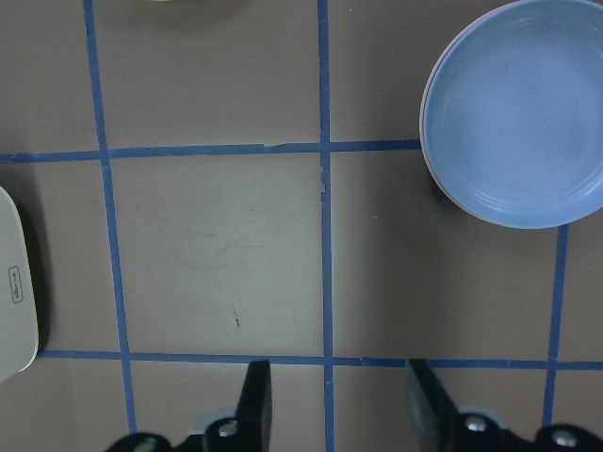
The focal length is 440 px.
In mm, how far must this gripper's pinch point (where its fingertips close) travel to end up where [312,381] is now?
362

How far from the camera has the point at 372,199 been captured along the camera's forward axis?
45.6cm

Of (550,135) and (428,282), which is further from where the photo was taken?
(428,282)

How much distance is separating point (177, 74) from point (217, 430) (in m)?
0.416

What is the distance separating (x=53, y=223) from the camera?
19.61 inches

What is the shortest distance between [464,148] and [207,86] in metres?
0.266

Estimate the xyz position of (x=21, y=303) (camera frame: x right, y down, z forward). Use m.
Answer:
(-0.312, 0.084, 0.481)

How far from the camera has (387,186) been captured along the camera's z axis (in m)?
0.452

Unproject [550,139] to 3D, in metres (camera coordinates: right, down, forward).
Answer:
(0.237, -0.085, 0.419)

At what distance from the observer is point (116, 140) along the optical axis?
1.549 feet

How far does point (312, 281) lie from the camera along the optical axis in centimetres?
47.9

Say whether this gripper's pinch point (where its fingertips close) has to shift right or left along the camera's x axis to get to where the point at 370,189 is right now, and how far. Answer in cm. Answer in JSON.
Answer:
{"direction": "right", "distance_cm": 5.7}

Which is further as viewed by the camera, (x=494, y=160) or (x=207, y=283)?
(x=207, y=283)

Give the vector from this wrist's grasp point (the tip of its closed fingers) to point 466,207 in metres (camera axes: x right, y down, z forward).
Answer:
(0.142, -0.077, 0.253)

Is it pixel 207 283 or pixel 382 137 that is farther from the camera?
pixel 207 283

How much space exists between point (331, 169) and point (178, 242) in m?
0.187

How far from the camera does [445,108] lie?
41.7 centimetres

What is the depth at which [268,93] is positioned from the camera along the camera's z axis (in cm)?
44.6

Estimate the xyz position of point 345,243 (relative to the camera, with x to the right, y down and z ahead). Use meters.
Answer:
(0.044, 0.017, 0.468)

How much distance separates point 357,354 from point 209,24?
0.383m

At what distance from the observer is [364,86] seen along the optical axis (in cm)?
43.5

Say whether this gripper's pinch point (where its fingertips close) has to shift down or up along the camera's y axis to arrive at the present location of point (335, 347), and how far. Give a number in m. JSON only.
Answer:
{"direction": "down", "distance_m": 0.077}

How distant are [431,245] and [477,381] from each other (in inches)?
6.43

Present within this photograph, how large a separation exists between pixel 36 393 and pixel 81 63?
0.402 metres

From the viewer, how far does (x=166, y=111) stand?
0.461 meters
